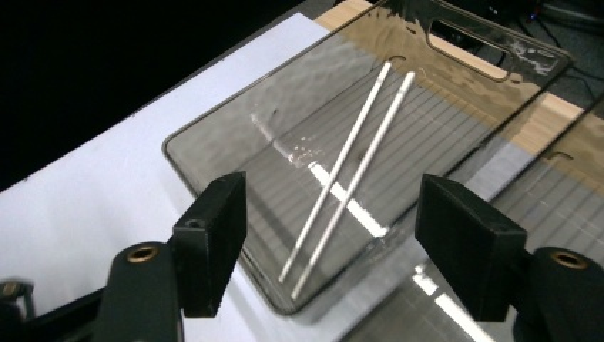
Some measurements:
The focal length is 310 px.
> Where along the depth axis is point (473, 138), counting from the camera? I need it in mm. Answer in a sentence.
From the viewpoint of this photo, point (473, 138) is 275 millimeters away.
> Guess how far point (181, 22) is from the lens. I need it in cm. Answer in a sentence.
From the viewpoint of this photo, point (181, 22) is 38.9 centimeters away.
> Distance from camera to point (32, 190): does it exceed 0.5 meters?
No
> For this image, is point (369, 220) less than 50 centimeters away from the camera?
Yes
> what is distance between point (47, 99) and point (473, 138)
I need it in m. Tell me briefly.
Straight-line distance, point (47, 99) to point (473, 138): 0.452 meters.
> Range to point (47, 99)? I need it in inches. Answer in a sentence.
Point (47, 99) is at a depth of 13.8 inches.
